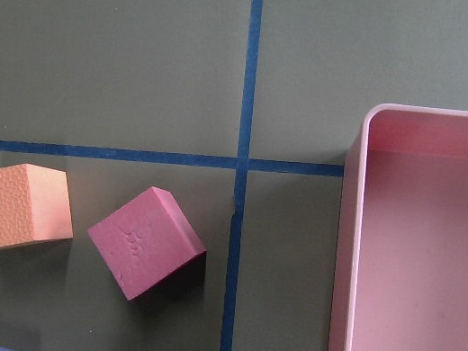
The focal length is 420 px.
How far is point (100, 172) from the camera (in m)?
0.375
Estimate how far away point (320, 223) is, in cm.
35.4
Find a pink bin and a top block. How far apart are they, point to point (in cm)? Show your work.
Pink bin: at (423, 314), depth ≈ 33.7 cm
Top block: at (12, 206), depth ≈ 31.6 cm
Gap across the image ≈ 33.5 cm
Depth gap = 33.7 - 31.6 = 2.1 cm
Distance = √(gap across the image² + depth gap²) = √(33.5² + 2.1²) = 33.6 cm
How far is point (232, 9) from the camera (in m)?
0.377
